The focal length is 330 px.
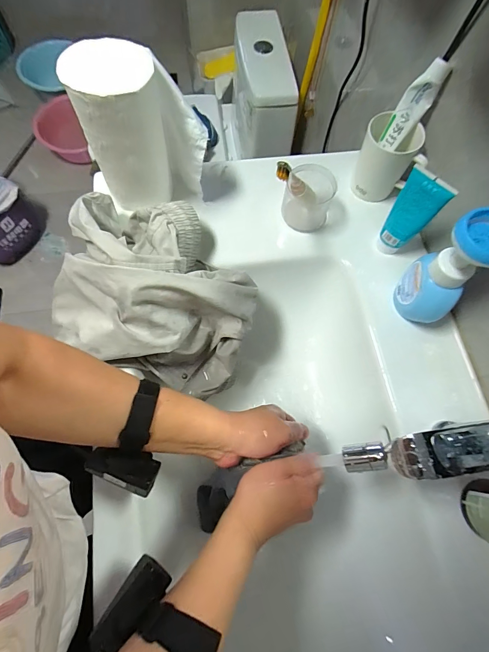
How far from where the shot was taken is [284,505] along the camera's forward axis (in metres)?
0.334

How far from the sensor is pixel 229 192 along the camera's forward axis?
0.566m

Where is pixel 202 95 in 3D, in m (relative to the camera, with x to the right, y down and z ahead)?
(-0.158, -0.861, 1.251)

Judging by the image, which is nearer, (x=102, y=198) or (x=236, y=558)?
(x=236, y=558)

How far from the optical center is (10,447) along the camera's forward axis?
0.204m

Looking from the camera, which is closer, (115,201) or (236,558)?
(236,558)

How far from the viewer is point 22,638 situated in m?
0.172

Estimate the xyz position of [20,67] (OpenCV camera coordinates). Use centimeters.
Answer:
(-109.0, -125.8, 163.0)

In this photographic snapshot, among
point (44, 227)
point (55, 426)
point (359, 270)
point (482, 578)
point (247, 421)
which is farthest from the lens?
point (44, 227)

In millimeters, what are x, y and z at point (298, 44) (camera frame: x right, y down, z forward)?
(187, -968, 1153)

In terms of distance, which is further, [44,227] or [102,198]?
[44,227]

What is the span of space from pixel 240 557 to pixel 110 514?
17.8cm

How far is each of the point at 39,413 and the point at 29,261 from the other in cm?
144.6

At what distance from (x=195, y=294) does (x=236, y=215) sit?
212mm

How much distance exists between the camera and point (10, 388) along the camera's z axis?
0.270 metres

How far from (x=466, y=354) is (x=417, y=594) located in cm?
32.0

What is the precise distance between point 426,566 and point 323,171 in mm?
561

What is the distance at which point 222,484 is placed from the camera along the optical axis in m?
0.415

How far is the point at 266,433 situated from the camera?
0.362 metres

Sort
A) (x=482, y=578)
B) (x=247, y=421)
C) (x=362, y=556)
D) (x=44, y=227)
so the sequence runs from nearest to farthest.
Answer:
(x=247, y=421), (x=482, y=578), (x=362, y=556), (x=44, y=227)

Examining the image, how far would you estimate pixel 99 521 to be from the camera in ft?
1.262

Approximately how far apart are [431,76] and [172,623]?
26.41 inches

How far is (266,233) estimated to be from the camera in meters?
0.543
